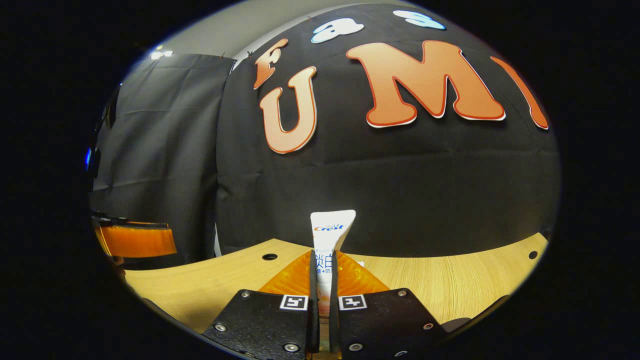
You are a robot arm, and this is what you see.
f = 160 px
Question: Not the pixel distance, the real one: how far is the surface at (310, 164) from the toothpaste at (329, 240)? Tell me briefly.
Answer: It comes to 37 centimetres.

Question: Which one is farther, camera-wise: the toothpaste at (329, 240) or the surface at (347, 122)? Tell me briefly.
Answer: Looks like the surface at (347, 122).

Question: How much distance separates the camera from the surface at (435, 240)? Tell me briefly.
Answer: Approximately 30 centimetres.

Question: Where along the depth axis is the surface at (310, 164), counting from the camera? Tell me briefly.
Answer: That's 49 centimetres.

Question: distance camera the surface at (370, 196)
Tell me briefly.
Answer: 40 centimetres from the camera.

Question: Would the surface at (395, 235) be farther from the viewpoint than the surface at (287, 275)? Reply YES or NO.
Answer: YES.

Question: I want to know how far the surface at (364, 107) is from the camera. Tell me briefly.
Answer: The camera is 35 centimetres from the surface at (364, 107).

